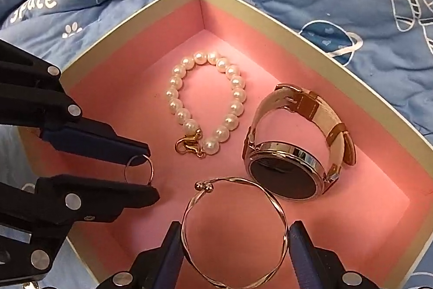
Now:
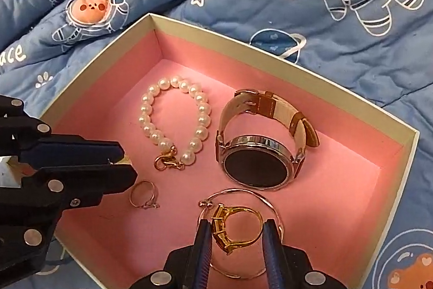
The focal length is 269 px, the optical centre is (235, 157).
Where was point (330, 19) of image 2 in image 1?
[394, 28]
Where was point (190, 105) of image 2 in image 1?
[225, 88]
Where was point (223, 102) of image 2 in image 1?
[261, 92]
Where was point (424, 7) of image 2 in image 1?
out of view
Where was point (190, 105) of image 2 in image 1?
[224, 88]
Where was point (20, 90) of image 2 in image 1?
[45, 38]
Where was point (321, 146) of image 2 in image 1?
[356, 165]
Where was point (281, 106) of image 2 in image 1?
[324, 112]
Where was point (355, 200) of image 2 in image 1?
[376, 230]
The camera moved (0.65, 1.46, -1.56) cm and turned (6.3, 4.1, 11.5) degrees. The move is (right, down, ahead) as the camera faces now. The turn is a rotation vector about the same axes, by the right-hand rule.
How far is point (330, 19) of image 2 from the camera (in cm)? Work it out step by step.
Match in image 1: (394, 28)
Lens distortion: too large to triangulate
Estimated depth ≈ 16.8 cm
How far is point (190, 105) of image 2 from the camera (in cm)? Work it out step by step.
Match in image 1: (225, 88)
Lens distortion: small
Corrected for the turn = (225, 88) rotated by (-6.3, -4.1, -11.5) degrees = (196, 123)
Disparity in y = 123 − 105 = 18 px
Pixels from centre = 123 − 157 = -34 px
Depth = (focal length × move down − pixels from centre × move ahead) / disparity = (269 × 1.46 − (-34) × (-1.56)) / 18 = (392.74 − 53.04) / 18 = 339.7 / 18 = 18.9 cm
